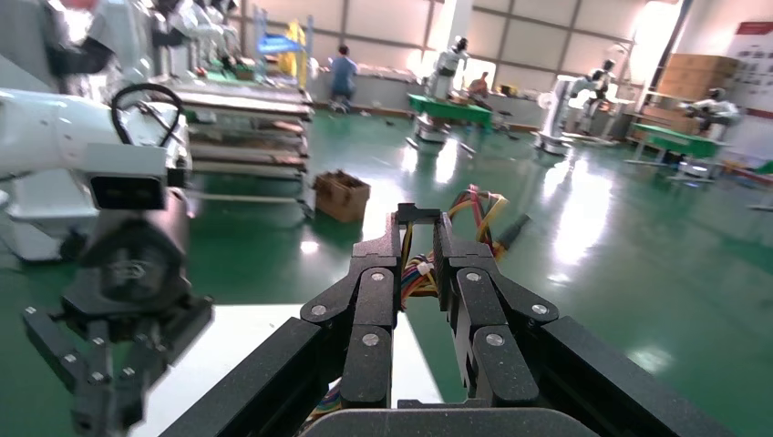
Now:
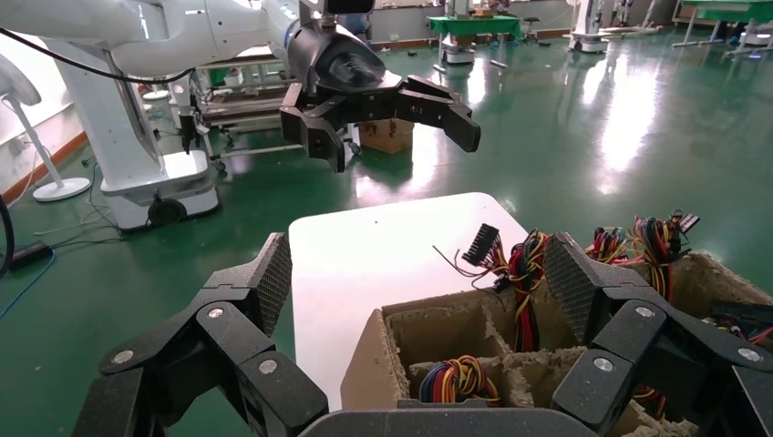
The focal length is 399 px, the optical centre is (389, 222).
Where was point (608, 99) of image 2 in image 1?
[564, 199]
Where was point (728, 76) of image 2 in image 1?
[670, 199]
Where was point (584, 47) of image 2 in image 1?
[548, 148]
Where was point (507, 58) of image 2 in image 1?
[478, 143]
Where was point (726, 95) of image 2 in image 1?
[666, 216]
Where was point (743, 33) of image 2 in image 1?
[683, 162]
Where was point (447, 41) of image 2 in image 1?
[423, 119]
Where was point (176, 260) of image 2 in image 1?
hidden
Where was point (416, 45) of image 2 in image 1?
[395, 115]
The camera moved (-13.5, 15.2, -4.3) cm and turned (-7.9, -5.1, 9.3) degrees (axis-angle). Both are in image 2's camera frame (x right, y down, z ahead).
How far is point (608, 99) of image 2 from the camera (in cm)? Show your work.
Match in image 1: (564, 199)
Lens distortion: small
Without the rotation = (564, 199) rotated by (7.9, 5.1, -9.3) degrees = (602, 108)
Disparity in y = 108 − 99 = 9 px, too small to triangulate
Estimated depth ≈ 438.2 cm
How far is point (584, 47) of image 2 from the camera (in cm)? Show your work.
Match in image 1: (548, 148)
Lens distortion: small
Without the rotation = (548, 148) rotated by (7.9, 5.1, -9.3) degrees = (578, 55)
Disparity in y = 55 − 47 = 8 px, too small to triangulate
Estimated depth ≈ 676.1 cm
